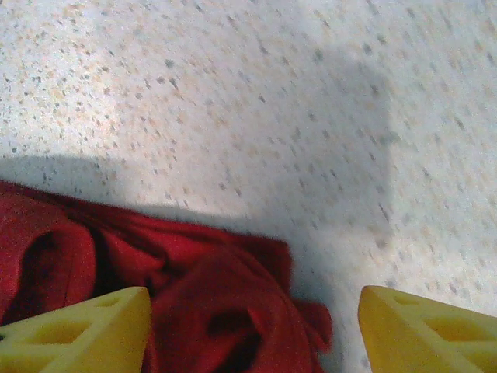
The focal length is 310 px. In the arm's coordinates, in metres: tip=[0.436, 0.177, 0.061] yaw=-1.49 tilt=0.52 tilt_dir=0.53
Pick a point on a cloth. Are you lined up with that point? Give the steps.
Cloth: at (227, 316)
Going straight down, the gripper lands at: (273, 274)
Offset right in the picture ≈ -0.017 m
Offset up in the picture ≈ -0.016 m
Picture right, in the arm's axes = (cos(yaw), sin(yaw)) = (cos(-1.49), sin(-1.49)) = (0.081, -0.997)
Picture up, in the arm's axes = (-sin(yaw), cos(yaw)) = (0.997, 0.081)
Move = offset right × picture right + offset up × picture up = -0.017 × (0.081, -0.997) + (-0.016) × (0.997, 0.081) = (-0.017, 0.016) m
Goal = tip + move = (0.436, 0.177) + (-0.017, 0.016) = (0.419, 0.193) m
Distance to move = √((-0.017)² + 0.016²) = 0.023 m
Lined up (within 0.02 m)? 0.023 ≥ 0.02, so no
